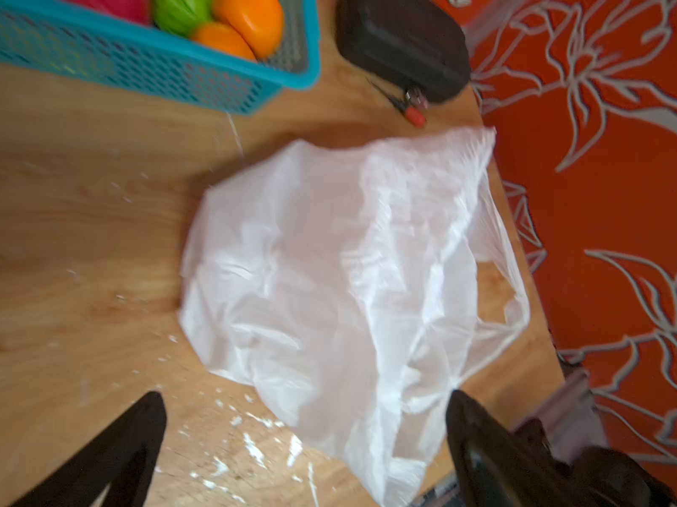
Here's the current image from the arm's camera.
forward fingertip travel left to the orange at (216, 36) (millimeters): 274
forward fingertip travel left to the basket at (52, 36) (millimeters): 201
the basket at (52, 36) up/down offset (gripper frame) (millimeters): up: 123
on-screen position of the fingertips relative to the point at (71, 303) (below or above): below
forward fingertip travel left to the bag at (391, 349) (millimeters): 111
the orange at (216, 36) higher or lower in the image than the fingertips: higher
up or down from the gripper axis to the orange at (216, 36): up
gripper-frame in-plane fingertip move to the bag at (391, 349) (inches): right: 2.9; down: 3.6
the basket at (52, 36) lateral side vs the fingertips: left
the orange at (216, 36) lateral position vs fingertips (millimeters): left: 81
